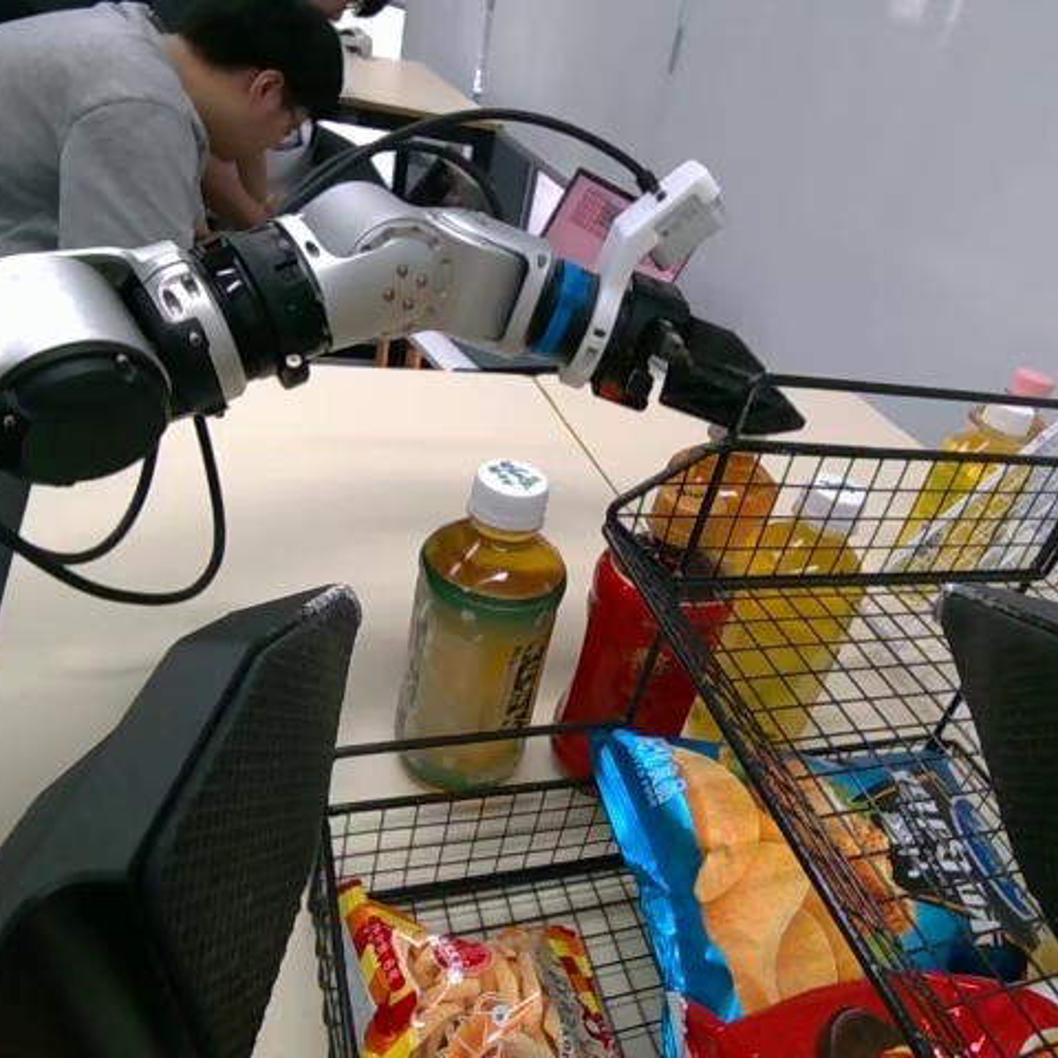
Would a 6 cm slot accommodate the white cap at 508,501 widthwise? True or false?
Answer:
True
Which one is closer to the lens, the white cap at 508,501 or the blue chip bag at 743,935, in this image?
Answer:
The blue chip bag
